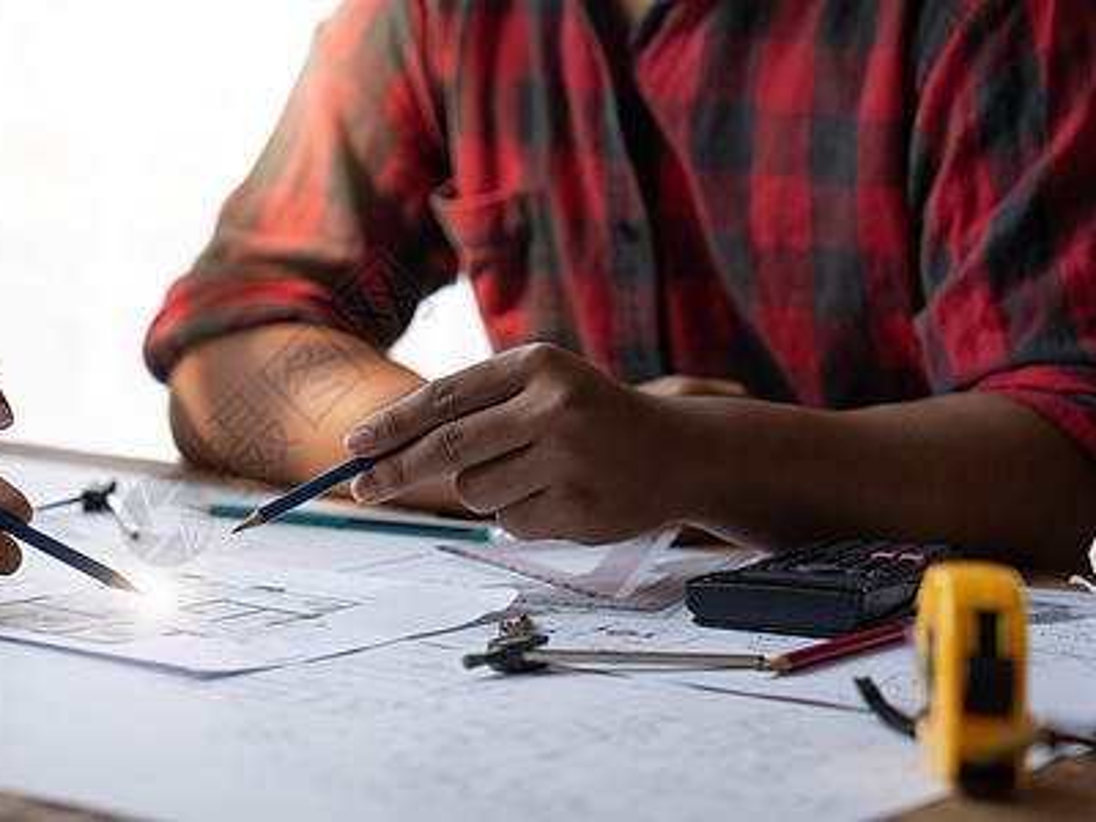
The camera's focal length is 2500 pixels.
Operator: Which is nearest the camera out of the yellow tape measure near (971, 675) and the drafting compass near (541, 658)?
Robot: the yellow tape measure
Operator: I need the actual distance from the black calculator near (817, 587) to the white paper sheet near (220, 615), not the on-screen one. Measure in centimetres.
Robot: approximately 23.4cm
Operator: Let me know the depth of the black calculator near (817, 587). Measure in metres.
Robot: approximately 0.977m
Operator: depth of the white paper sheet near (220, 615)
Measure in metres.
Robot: approximately 0.988m
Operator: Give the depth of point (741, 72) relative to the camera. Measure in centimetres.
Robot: approximately 145.1cm
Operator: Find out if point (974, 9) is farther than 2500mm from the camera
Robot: no
